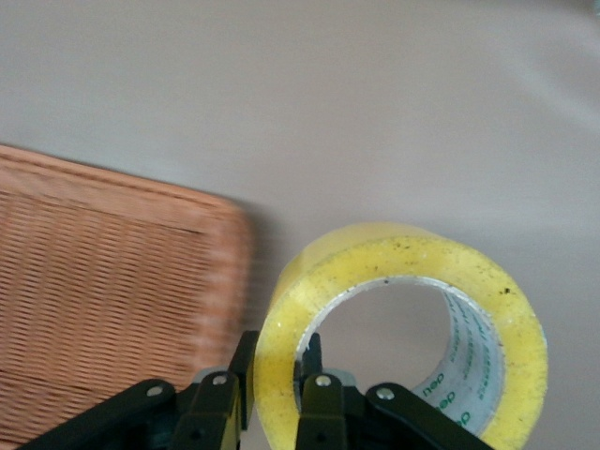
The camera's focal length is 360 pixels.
**Question:** The tape located at (x=394, y=252) and the brown basket located at (x=95, y=281): which of them is farther from the lens?
[A] the brown basket
[B] the tape
**Answer:** A

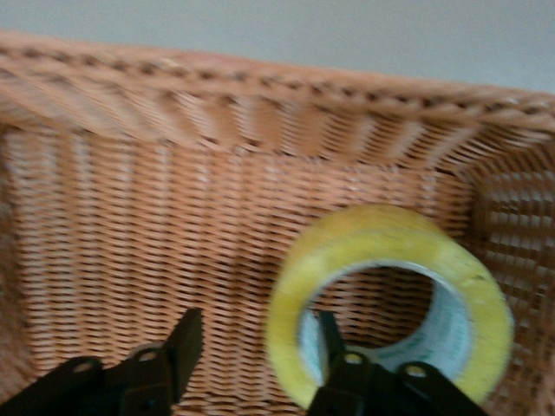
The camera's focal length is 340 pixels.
**Question:** Pixel (x=205, y=115) and pixel (x=134, y=220): which of them is farther from the lens?
[A] pixel (x=134, y=220)
[B] pixel (x=205, y=115)
**Answer:** A

